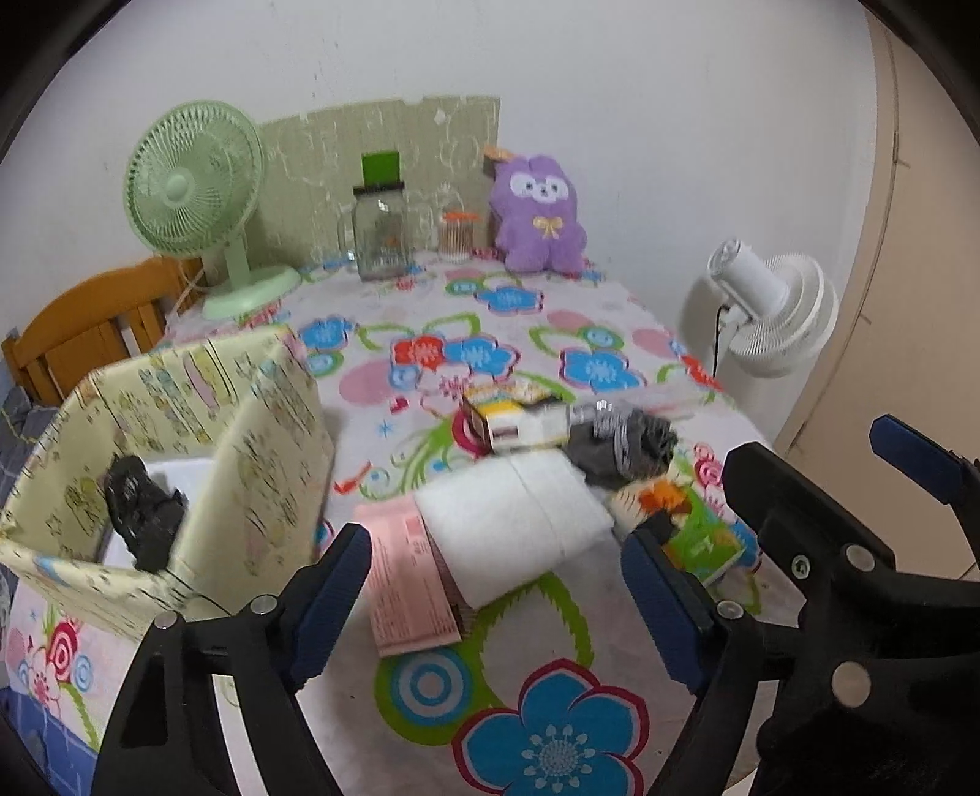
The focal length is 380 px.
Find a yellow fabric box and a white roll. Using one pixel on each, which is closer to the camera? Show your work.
Yellow fabric box: pixel (270, 440), depth ~ 14.3 cm
White roll: pixel (508, 518), depth ~ 18.6 cm
Comparison: 14.3 < 18.6
Closer to the camera: yellow fabric box
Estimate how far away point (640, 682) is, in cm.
13.9
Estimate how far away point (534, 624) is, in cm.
16.5
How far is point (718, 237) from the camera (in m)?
0.643
